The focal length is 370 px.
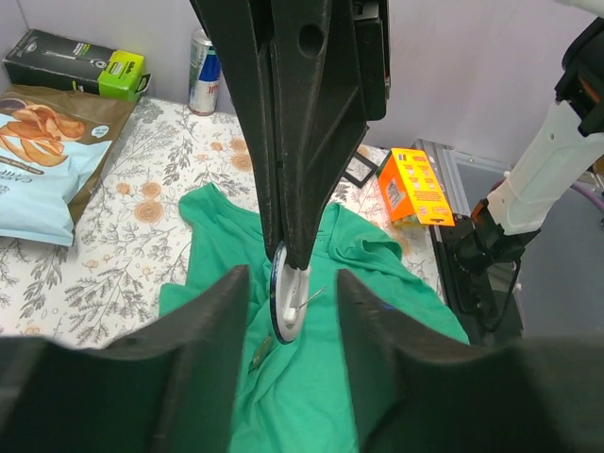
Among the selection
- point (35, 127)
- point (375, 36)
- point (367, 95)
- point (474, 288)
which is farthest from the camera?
point (474, 288)

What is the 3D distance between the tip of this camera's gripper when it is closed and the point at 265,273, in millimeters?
353

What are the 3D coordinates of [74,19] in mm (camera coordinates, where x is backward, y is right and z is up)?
(-601, -362, 346)

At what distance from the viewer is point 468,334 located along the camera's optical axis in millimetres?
554

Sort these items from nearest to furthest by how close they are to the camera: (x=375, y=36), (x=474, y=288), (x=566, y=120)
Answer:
(x=375, y=36), (x=566, y=120), (x=474, y=288)

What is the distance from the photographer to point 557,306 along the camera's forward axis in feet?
2.112

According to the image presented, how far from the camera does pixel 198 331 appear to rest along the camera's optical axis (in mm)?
81

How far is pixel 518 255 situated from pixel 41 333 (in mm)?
634

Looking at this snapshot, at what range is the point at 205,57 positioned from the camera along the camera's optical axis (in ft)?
1.950

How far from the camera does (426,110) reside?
740mm

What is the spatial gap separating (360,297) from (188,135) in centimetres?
59.9

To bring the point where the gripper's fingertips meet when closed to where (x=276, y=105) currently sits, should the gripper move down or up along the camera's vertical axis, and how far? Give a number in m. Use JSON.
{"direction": "up", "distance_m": 0.061}

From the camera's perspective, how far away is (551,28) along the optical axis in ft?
1.964

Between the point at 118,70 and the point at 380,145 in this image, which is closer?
the point at 118,70

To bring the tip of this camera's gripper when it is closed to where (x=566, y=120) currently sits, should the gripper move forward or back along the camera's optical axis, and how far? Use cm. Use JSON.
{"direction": "forward", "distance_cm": 22.0}

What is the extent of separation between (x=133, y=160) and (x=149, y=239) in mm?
148

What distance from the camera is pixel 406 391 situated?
0.053 meters

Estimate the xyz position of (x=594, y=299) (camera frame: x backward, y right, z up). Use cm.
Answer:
(-67.6, 55.4, -12.9)

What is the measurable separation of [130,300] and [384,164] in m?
0.478

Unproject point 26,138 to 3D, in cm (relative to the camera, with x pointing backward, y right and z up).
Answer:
(-50.5, -37.0, 12.7)

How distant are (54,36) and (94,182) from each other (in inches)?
11.79

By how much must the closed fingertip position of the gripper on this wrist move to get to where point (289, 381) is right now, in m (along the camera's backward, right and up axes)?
(-0.301, -0.005, -0.167)

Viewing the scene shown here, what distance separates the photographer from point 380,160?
2.409ft

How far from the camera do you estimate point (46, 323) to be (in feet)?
1.394

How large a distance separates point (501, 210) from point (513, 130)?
37.6 cm

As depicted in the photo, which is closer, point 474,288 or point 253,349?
point 253,349

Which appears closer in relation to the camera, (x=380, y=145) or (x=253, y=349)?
(x=253, y=349)
